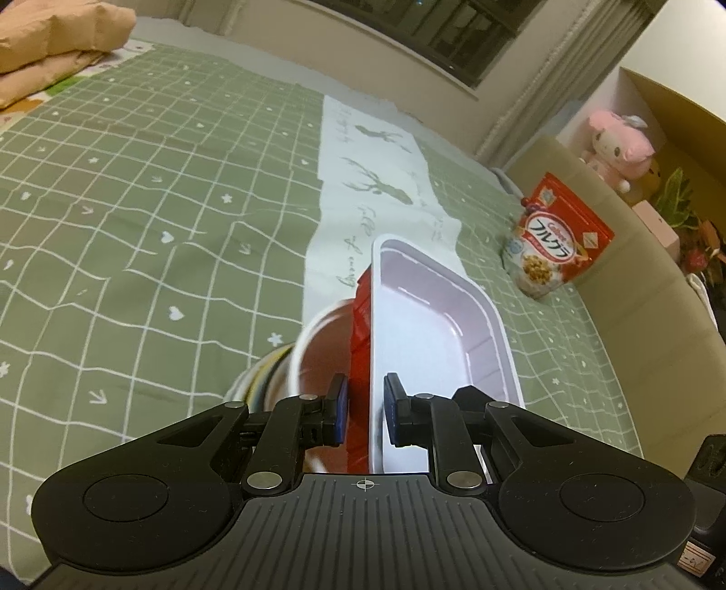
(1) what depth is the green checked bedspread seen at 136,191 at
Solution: 313 mm
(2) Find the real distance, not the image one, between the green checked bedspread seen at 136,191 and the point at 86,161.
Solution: 102 mm
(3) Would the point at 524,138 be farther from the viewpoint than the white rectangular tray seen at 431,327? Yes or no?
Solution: Yes
